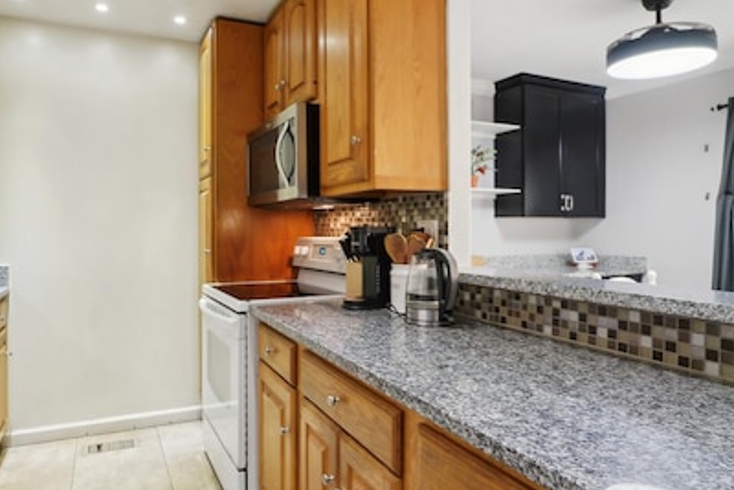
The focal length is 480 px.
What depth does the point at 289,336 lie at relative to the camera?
1609 millimetres

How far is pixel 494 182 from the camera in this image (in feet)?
13.4

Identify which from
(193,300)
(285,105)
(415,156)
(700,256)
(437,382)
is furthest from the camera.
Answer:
(700,256)

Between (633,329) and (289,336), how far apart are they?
0.97 meters

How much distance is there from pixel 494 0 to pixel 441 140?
1162 mm

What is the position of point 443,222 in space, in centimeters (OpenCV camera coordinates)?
(29, -9, 203)

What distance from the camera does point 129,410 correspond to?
2.85 meters

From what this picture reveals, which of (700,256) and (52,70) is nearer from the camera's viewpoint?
(52,70)

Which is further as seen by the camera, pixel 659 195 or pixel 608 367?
pixel 659 195

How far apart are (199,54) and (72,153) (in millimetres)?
1036

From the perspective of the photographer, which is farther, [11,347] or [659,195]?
[659,195]

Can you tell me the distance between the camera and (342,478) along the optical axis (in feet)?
4.26

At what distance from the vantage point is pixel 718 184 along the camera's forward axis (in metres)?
3.92

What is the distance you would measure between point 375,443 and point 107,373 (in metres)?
2.34

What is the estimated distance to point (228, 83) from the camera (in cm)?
274

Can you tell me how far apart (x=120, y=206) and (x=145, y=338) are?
85 cm

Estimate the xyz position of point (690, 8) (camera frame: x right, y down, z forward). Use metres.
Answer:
(1.75, -1.31, 2.95)

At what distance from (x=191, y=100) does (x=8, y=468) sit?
7.75 feet

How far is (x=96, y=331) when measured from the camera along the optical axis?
2.78 metres

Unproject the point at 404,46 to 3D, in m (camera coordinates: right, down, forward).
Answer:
(0.13, -0.76, 1.88)

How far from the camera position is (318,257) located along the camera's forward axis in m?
2.59

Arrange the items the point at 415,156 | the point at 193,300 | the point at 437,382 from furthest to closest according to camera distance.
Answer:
the point at 193,300 → the point at 415,156 → the point at 437,382

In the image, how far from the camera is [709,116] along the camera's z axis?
13.1 feet
